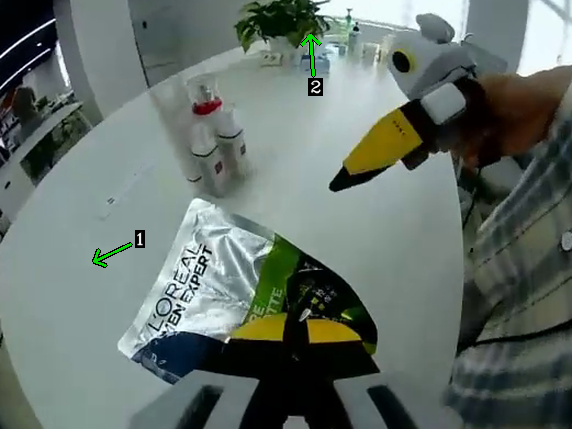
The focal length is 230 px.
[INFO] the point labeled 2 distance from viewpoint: 72.0 centimeters
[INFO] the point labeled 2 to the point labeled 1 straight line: 99.0 centimeters
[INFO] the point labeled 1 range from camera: 27.6 centimeters
